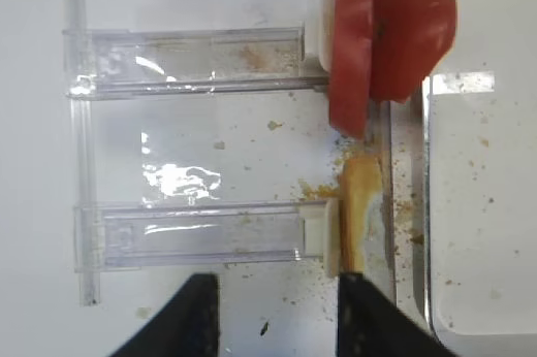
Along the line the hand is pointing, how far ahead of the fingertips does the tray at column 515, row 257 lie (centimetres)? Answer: Roughly 15.8 cm
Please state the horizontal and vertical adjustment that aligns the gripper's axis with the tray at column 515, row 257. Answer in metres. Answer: 0.141 m to the right, 0.073 m down
